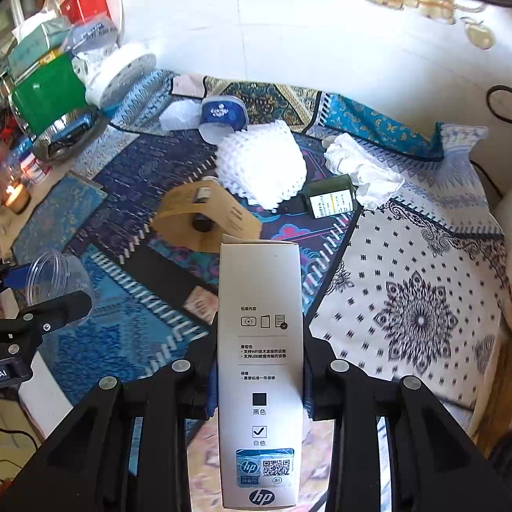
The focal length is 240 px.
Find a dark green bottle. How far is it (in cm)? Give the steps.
Pixel: (332, 199)
Opposite edges: (325, 178), (332, 216)
Size in pixels = sqrt((332 - 325)^2 + (216 - 178)^2) = 39 px
True size: about 3.9 cm
Depth = focal length * true size / size in pixels = 240 * 3.9 / 39 = 24.0 cm
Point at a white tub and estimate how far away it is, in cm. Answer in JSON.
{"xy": [121, 75], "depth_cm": 33.8}
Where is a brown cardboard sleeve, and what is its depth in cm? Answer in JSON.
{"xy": [235, 220], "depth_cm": 22.5}
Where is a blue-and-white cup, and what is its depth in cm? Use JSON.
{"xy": [222, 116], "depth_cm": 29.3}
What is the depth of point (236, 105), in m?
0.297
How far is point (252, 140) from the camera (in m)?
0.224
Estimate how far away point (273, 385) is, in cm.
8.1
